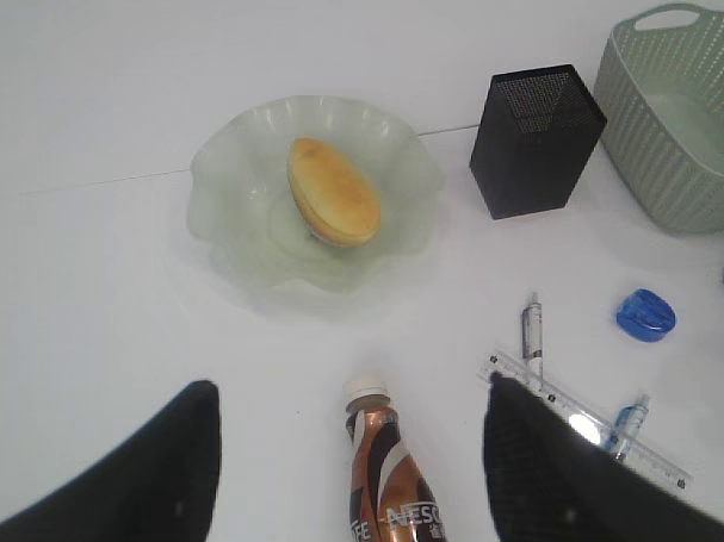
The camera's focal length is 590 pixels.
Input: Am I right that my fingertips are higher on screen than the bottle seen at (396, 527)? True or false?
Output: True.
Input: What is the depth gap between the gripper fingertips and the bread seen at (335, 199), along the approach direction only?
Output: 0.368 m or so.
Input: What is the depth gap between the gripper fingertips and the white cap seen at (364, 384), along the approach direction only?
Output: 0.261 m or so.
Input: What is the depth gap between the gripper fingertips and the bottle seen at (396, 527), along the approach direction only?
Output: 0.171 m or so.
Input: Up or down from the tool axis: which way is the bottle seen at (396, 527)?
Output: To aim directly at the bottle seen at (396, 527), the end effector must shift, in its own frame, down.
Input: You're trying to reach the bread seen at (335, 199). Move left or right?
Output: Left, I think.
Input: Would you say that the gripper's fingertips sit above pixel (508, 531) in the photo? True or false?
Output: True.
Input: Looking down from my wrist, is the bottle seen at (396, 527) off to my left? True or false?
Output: false
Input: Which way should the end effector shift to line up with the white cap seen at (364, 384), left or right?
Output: Right.
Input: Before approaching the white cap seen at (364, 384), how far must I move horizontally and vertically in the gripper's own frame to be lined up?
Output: It's 0.011 m to the right and 0.157 m down.
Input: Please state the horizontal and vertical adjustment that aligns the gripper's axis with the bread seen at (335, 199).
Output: The sideways and vertical offset from the gripper's axis to the bread seen at (335, 199) is 0.011 m to the left and 0.049 m down.
